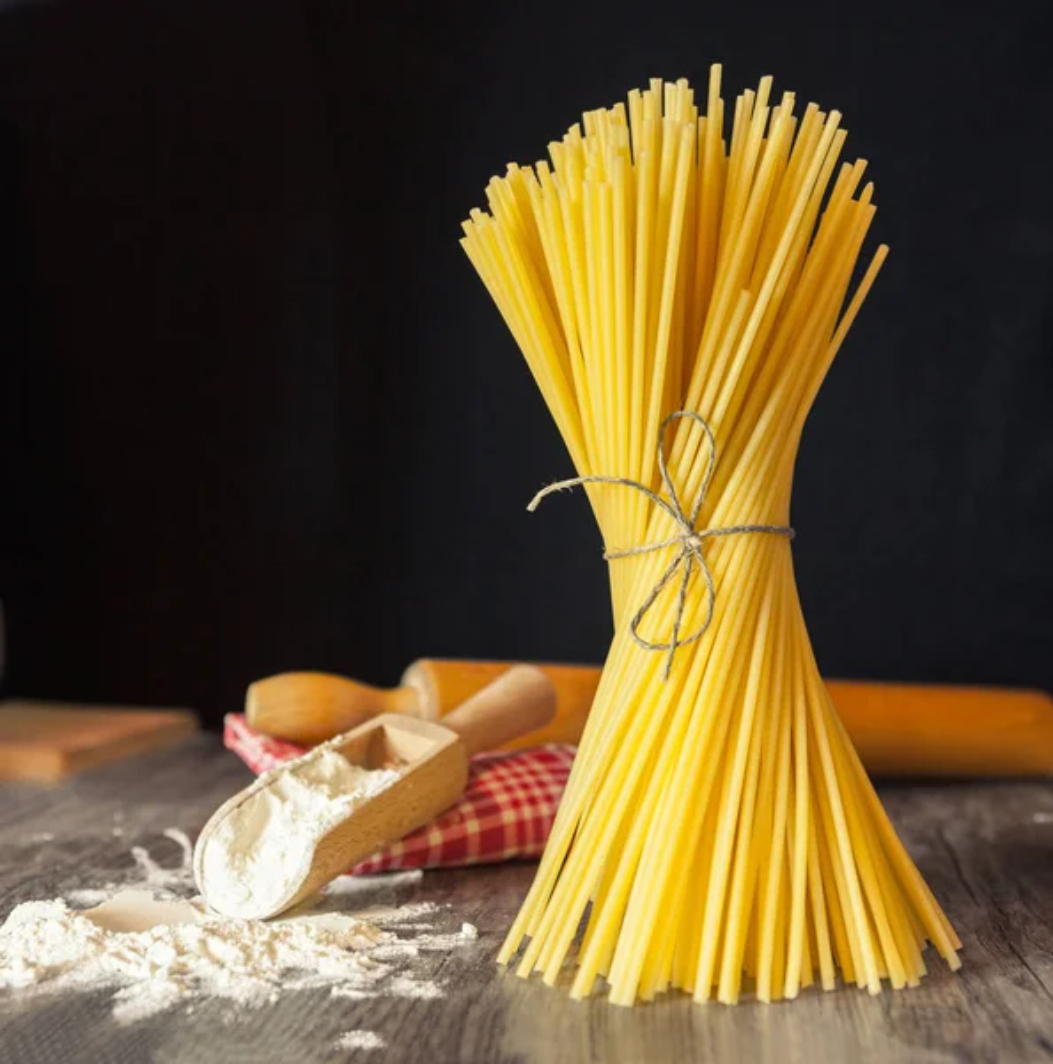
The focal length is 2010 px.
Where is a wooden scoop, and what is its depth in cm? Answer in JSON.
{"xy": [413, 786], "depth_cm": 62.5}
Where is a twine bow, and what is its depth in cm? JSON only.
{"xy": [683, 538], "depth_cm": 52.8}
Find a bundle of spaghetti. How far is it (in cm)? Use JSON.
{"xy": [740, 699], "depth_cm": 53.3}
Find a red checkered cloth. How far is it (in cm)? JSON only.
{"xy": [472, 823], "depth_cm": 66.1}
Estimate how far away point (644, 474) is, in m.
0.537
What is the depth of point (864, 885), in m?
0.533
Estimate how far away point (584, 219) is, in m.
0.532
